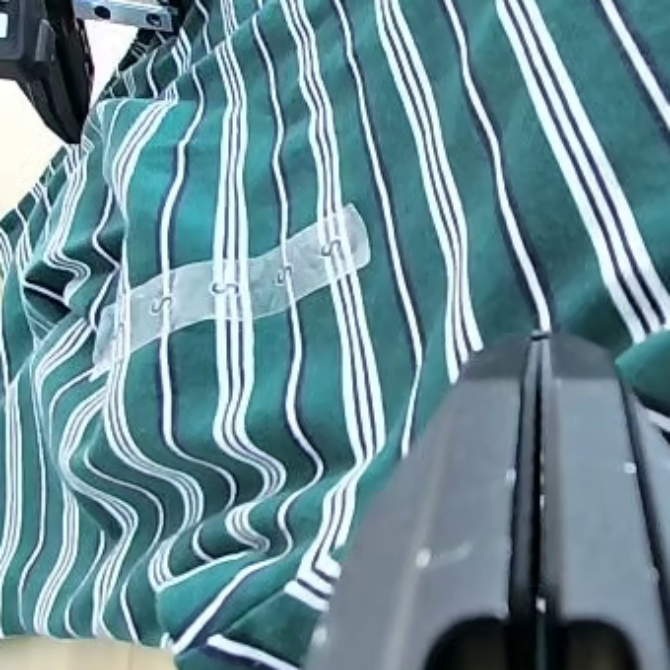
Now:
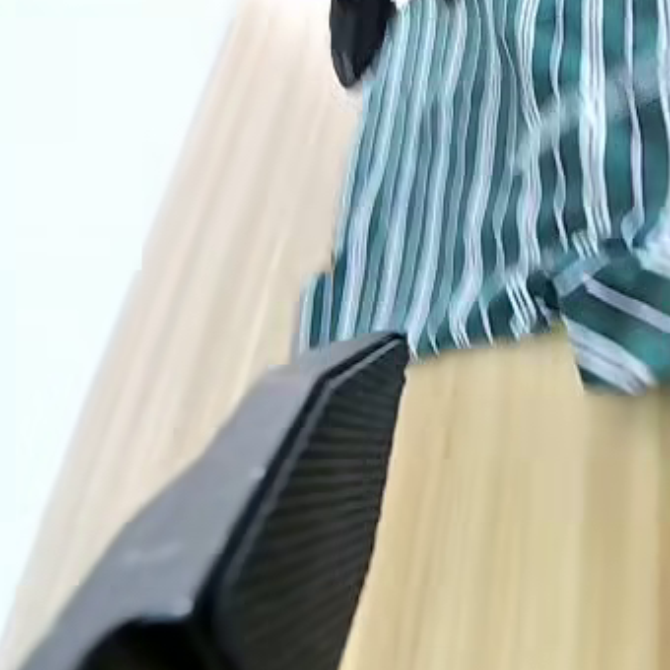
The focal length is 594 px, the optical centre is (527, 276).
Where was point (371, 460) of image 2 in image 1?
on the gripper
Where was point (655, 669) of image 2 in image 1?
out of view
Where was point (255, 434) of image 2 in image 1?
on the gripper
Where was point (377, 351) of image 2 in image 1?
on the gripper
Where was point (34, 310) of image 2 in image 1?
out of view
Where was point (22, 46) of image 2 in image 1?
out of view
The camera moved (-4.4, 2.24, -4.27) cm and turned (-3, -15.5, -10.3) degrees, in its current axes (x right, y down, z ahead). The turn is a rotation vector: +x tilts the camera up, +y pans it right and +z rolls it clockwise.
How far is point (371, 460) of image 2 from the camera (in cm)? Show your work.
Match in image 1: it moves with the camera, so can't triangulate
Depth by eye ~ 8.4 cm
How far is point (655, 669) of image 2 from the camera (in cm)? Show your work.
Match in image 1: out of view, so can't triangulate
Depth by eye ~ 15.5 cm
